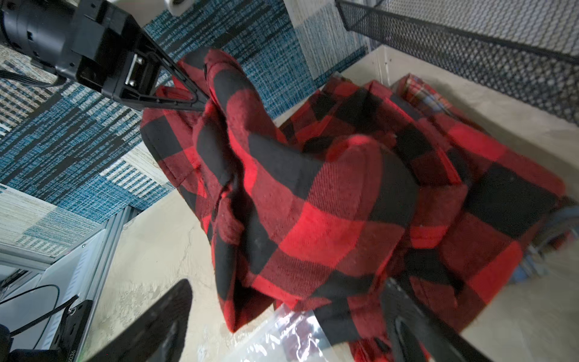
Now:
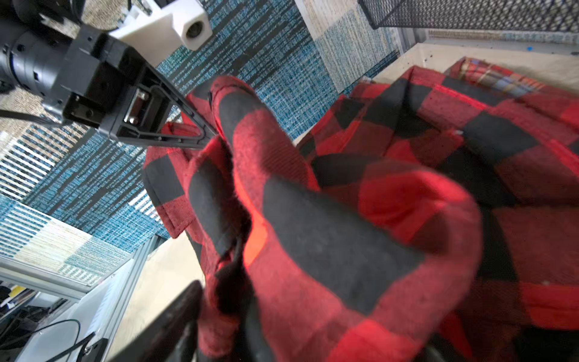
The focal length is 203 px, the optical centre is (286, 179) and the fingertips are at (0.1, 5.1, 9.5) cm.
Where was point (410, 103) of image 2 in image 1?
[368, 108]
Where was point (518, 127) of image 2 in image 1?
[425, 137]
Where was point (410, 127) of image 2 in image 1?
[366, 127]
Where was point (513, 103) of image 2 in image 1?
[426, 121]
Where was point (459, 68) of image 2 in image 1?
[405, 81]
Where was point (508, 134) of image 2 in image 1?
[420, 141]
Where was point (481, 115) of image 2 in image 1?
[408, 126]
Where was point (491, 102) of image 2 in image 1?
[415, 117]
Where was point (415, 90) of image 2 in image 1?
[372, 99]
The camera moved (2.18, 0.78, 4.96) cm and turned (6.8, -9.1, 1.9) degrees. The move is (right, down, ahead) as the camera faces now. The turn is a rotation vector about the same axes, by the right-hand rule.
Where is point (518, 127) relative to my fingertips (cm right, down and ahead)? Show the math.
In image 1: (425, 137)
Lens distortion: small
Corrected for the turn = (425, 137) rotated by (-6.8, 9.1, -1.9) degrees = (474, 152)
Parallax in x = 474 - 518 = -44 px
Pixels from centre = 474 - 286 = 188 px
Depth = (focal length × move right - pixels from centre × move ahead) / parallax = (203 × 2.18 - 188 × 4.96) / (-44) = (442.54 - 932.48) / (-44) = -489.94 / (-44) = 11.1 cm
Right of the camera = (x - centre x) × depth / focal length = (518 - 286) × 11.1 / 203 = 12.7 cm
Down from the camera = (y - centre y) × depth / focal length = (127 - 179) × 11.1 / 203 = -2.8 cm
From the fingertips = (right, down, depth) - fingertips = (12.7, -2.8, 11.1) - (0.1, 5.1, 9.5) = (12.6, -7.9, 1.6) cm
Would the fingertips close on that exact spot? no
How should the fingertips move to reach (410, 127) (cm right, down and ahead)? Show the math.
In image 1: (366, 127)
Lens distortion: small
Corrected for the turn = (366, 127) rotated by (-6.8, 9.1, -1.9) degrees = (402, 146)
Parallax in y = 146 - 127 = 19 px
Pixels from centre = 146 - 179 = -33 px
Depth = (focal length × move down - pixels from centre × move ahead) / parallax = (203 × 0.78 - (-33) × 4.96) / 19 = (158.34 - (-163.68)) / 19 = 322.02 / 19 = 16.9 cm
Right of the camera ≈ 10.3 cm
Down from the camera ≈ -4.0 cm
From the fingertips = (right, down, depth) - fingertips = (10.3, -4.0, 16.9) - (0.1, 5.1, 9.5) = (10.2, -9.1, 7.4) cm
Would the fingertips close on that exact spot? no
